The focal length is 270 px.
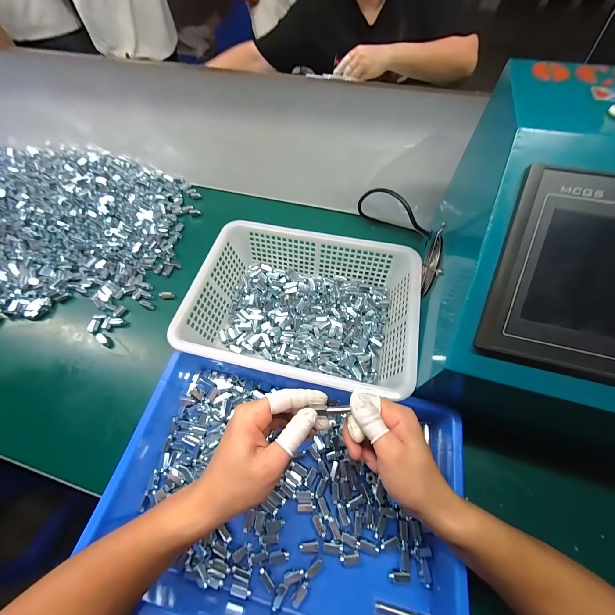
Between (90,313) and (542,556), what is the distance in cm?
64.2

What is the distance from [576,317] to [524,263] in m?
0.055

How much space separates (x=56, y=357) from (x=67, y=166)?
1.438ft

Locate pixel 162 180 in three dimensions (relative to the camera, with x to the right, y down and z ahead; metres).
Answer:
(-0.330, -0.288, 0.608)

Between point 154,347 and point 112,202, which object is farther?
point 112,202

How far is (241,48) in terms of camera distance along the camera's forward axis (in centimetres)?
79.2

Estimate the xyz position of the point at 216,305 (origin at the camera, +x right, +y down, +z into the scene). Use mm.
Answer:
(-145, -2, 425)

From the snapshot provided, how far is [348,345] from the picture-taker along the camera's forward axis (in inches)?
16.41

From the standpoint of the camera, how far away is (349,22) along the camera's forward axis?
75.5cm

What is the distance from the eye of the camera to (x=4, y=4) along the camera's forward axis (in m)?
0.929

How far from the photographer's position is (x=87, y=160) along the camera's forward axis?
0.589m

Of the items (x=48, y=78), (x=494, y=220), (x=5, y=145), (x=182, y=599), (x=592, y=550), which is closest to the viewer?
(x=494, y=220)

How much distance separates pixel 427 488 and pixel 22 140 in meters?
1.098

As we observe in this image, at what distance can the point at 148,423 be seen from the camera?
12.57 inches

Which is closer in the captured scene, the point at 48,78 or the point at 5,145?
the point at 48,78

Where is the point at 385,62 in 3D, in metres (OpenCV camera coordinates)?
(0.209, -0.653, 0.712)

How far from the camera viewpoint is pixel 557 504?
445 mm

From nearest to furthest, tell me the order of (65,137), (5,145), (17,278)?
(17,278) < (65,137) < (5,145)

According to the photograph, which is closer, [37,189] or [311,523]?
[311,523]

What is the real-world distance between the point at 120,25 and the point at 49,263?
3.234 ft

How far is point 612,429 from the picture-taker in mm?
400

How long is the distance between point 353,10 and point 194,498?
1127mm

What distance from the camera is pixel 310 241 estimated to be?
43.7 centimetres
